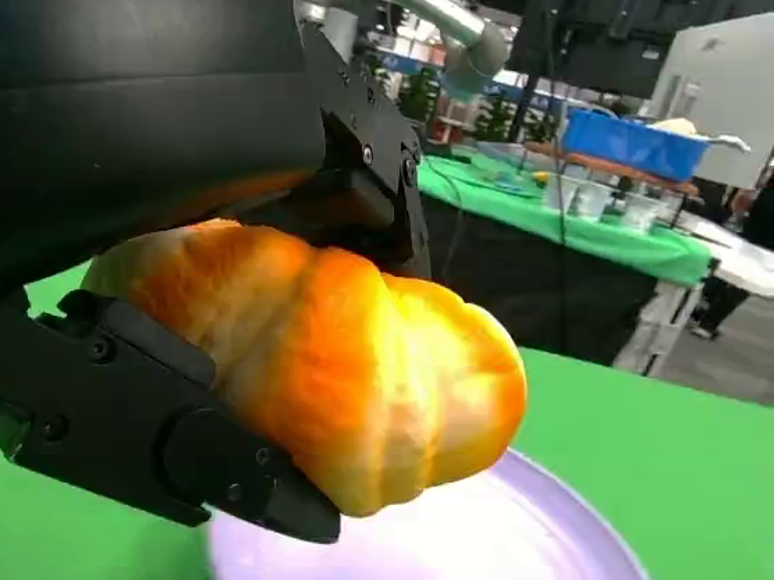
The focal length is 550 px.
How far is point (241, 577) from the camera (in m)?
0.215
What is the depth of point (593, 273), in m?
0.970
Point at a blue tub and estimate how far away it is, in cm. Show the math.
Pixel: (628, 142)
Opposite edges: (565, 129), (698, 163)
Apparent size = sqrt((698 - 565)**2 + (163 - 129)**2) = 137 px
True size ~ 24.0 cm
Depth = focal length * true size / apparent size = 550 * 24.0 / 137 = 96.4 cm
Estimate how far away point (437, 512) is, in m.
0.289
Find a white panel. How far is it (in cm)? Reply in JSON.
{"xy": [725, 92], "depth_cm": 129.6}
